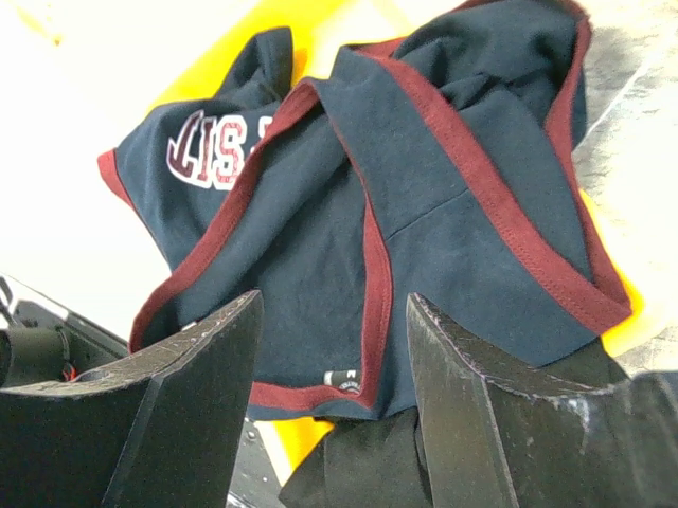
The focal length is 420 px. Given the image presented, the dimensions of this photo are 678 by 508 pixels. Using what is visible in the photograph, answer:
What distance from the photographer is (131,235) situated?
0.449 m

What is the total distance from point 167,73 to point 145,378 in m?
0.488

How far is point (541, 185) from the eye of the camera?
21.8cm

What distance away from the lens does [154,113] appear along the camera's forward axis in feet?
1.035

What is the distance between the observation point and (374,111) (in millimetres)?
224

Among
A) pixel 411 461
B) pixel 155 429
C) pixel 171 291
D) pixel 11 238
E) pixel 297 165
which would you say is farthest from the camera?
pixel 11 238

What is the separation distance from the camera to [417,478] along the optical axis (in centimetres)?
22.7

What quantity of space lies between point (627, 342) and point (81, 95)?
630 millimetres

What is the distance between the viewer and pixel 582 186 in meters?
0.282

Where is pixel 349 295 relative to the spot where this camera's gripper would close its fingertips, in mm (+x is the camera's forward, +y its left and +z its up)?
(123, -7, -10)

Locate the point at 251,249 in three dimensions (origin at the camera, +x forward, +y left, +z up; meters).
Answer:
(0.272, 0.063, 0.002)

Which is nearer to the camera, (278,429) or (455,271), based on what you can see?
(455,271)

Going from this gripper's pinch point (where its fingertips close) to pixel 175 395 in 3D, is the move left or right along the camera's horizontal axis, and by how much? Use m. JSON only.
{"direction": "left", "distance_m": 0.027}

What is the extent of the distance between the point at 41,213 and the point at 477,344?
602 mm

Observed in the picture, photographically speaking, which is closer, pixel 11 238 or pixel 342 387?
pixel 342 387

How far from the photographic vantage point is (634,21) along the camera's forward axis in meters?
0.286

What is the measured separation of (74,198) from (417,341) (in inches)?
20.64

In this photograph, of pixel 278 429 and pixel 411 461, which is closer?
pixel 411 461

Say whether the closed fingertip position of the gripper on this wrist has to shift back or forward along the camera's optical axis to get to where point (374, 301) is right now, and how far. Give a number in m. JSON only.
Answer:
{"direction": "forward", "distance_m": 0.106}

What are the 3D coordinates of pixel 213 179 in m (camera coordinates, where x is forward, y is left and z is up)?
(0.299, 0.096, 0.052)

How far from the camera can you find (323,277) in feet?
0.899

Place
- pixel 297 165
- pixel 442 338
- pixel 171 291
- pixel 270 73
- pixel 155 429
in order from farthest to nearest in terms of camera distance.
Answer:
pixel 270 73 → pixel 171 291 → pixel 297 165 → pixel 442 338 → pixel 155 429

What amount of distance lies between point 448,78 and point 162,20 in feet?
1.190

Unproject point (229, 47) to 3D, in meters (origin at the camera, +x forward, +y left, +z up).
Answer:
(0.373, 0.106, 0.185)

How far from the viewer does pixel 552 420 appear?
0.149 ft

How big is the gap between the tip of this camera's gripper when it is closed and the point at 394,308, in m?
0.111
